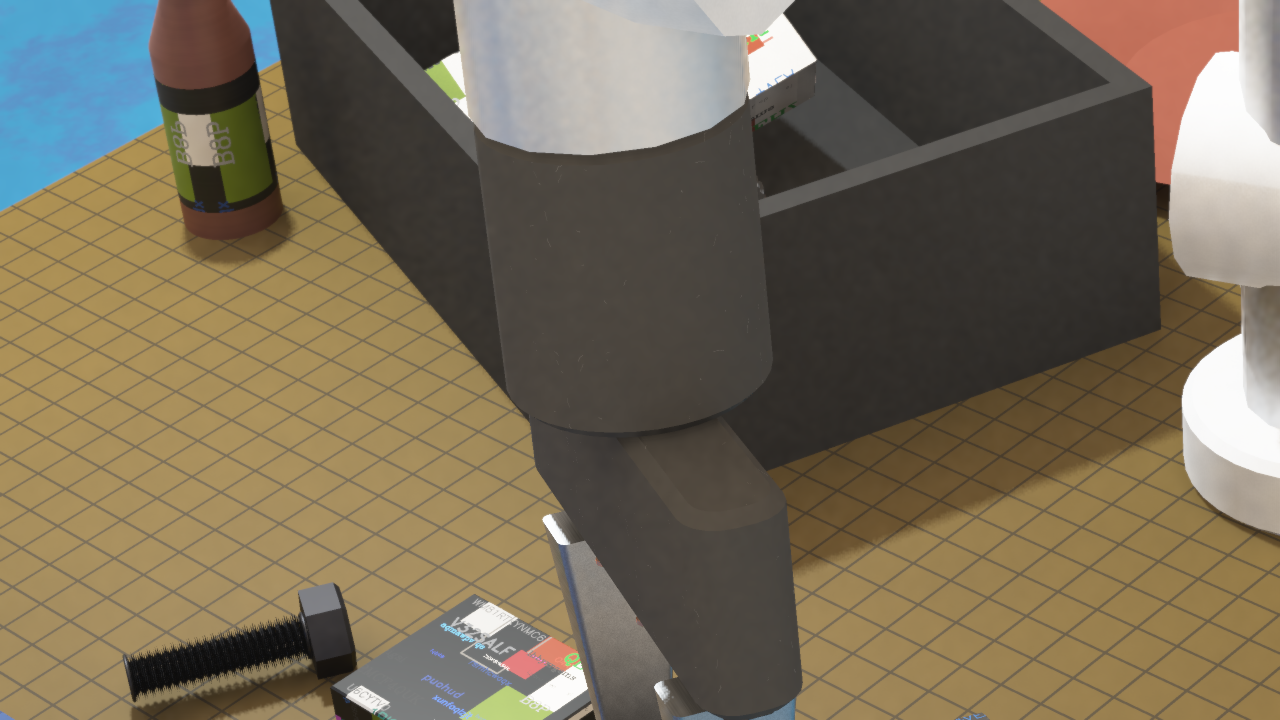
Question: How far does the camera sit from point (399, 177)? Give it in m. Roughly is fine.
Answer: 1.6

Question: Guess how far the bolt @ (255, 646) is from the lens. Give it in m. Roughly is fine.
Answer: 1.4

Question: Say the depth of point (1232, 68). Give it in m. Roughly is fine.
Answer: 1.4

